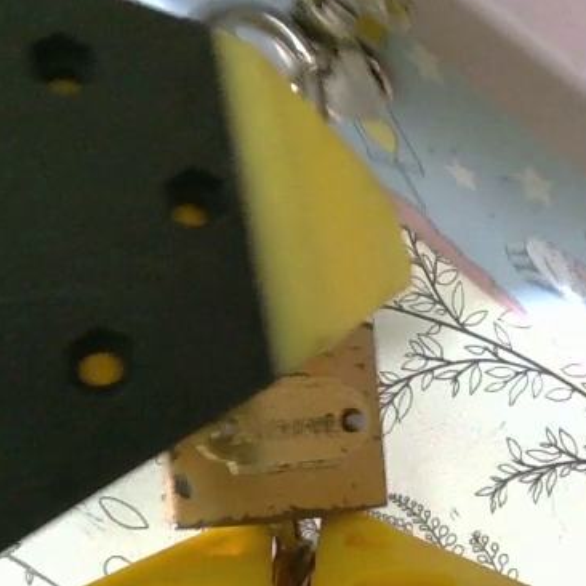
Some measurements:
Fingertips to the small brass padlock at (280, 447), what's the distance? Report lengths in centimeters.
2 centimeters
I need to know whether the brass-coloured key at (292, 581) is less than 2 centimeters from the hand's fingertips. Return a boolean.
true
